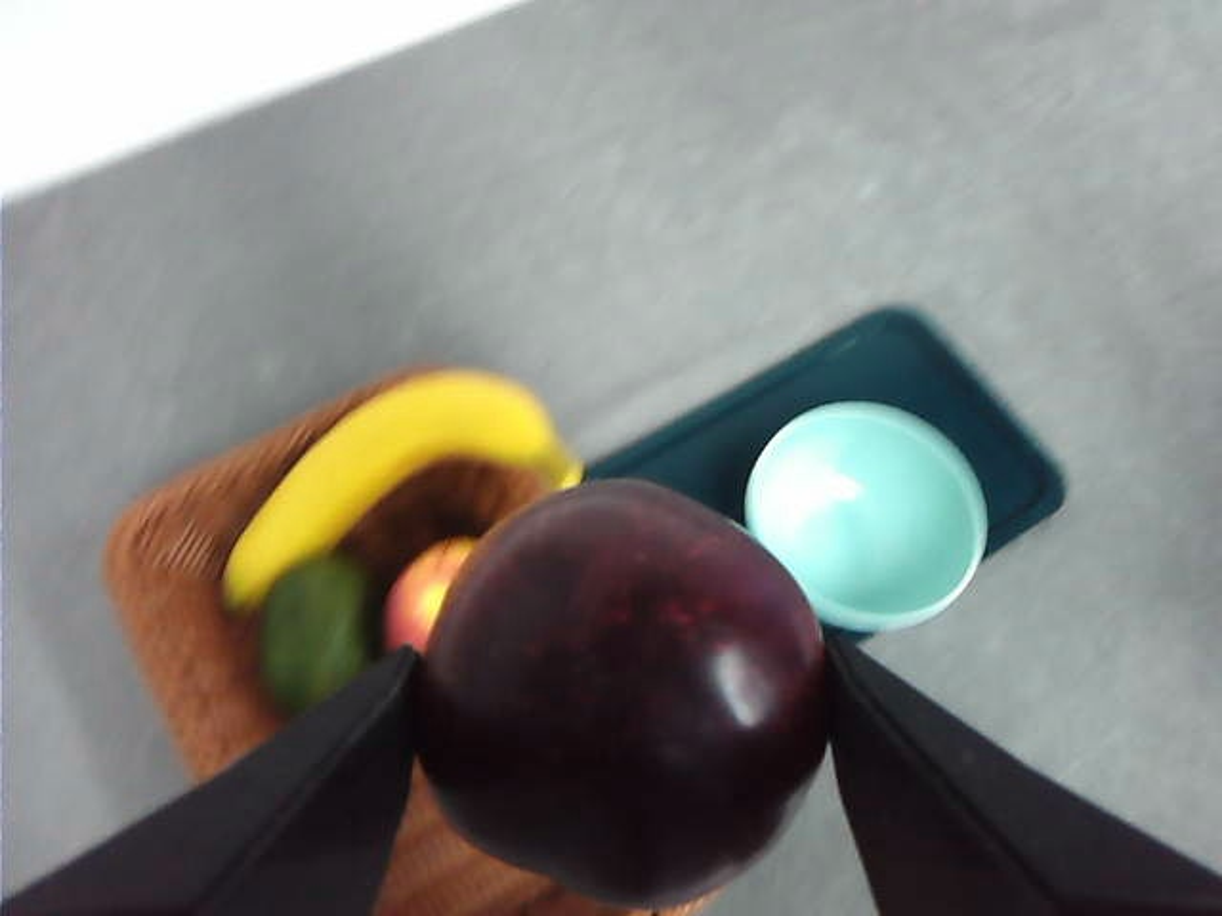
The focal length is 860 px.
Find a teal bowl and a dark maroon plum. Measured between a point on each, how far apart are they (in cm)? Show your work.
Teal bowl: pixel (863, 497), depth ~ 50.0 cm
Dark maroon plum: pixel (621, 714), depth ~ 9.9 cm
Gap in the image plane ~ 13.8 cm
Depth gap = 50.0 - 9.9 = 40.1 cm
Distance = sqrt(gap in the image plane**2 + depth gap**2) = sqrt(13.8**2 + 40.1**2) = 42.4 cm
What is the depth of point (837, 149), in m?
0.62
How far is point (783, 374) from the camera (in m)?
0.54
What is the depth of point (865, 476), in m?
0.50
